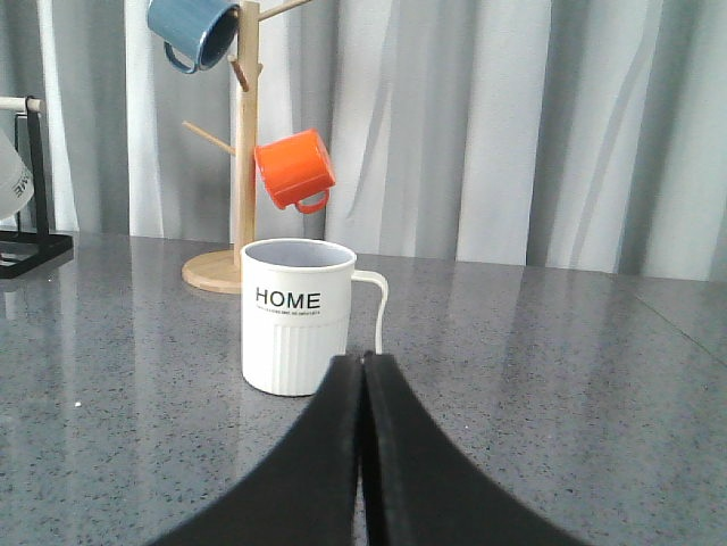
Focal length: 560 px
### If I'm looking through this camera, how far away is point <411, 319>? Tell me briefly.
Looks like 56 centimeters.

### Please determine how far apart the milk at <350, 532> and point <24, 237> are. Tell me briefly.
I can't see the milk here.

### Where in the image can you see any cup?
<297, 315>

